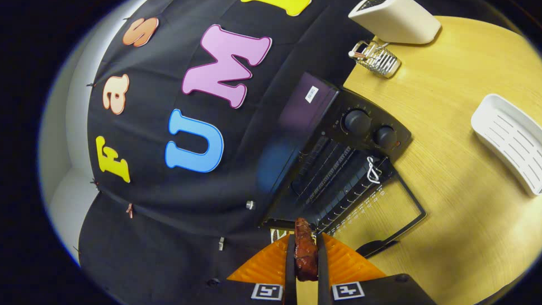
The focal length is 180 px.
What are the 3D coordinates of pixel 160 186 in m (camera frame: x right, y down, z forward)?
(-0.660, 0.212, 0.922)

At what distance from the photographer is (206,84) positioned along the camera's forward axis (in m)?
0.691

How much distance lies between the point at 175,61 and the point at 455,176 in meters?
0.971

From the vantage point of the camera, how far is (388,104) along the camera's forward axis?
14.00 inches

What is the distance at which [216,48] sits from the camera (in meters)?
0.613

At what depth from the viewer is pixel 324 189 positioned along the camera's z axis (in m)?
0.410

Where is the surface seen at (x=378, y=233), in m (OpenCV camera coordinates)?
(0.187, 0.166, 0.256)

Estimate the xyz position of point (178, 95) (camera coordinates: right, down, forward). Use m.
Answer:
(-0.424, -0.287, 0.709)

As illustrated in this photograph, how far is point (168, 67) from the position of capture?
638 mm

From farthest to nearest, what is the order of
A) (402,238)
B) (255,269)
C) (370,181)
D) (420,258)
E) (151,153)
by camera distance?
(151,153) → (370,181) → (402,238) → (420,258) → (255,269)

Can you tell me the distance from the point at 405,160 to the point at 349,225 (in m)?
0.201

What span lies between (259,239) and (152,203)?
72.7 cm

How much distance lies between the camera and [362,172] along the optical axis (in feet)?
0.998

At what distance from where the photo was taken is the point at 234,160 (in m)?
0.862

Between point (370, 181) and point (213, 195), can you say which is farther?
point (213, 195)

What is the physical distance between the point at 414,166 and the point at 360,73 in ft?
1.541

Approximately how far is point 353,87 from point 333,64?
17.6 cm

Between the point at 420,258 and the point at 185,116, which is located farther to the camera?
the point at 185,116

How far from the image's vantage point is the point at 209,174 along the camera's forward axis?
893 millimetres

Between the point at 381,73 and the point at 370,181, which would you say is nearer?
the point at 370,181

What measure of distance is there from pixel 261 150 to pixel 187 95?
17.60 inches

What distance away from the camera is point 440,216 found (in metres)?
0.158

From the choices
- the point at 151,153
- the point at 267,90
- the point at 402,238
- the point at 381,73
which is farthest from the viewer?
the point at 151,153
